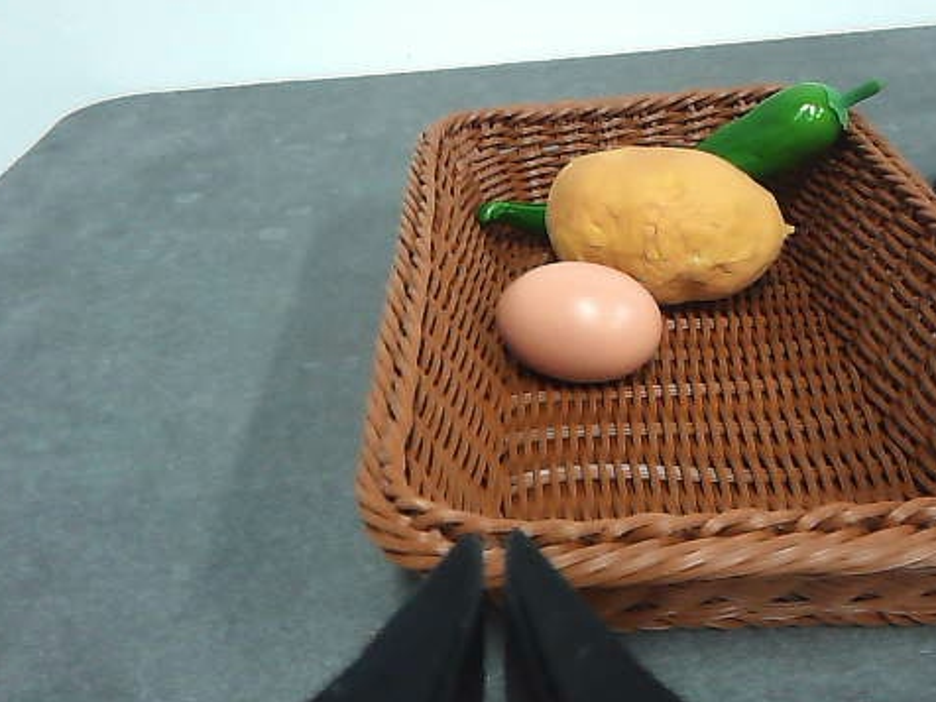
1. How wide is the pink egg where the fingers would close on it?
59 millimeters
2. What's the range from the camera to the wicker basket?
296 millimeters
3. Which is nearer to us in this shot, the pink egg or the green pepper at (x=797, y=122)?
the pink egg
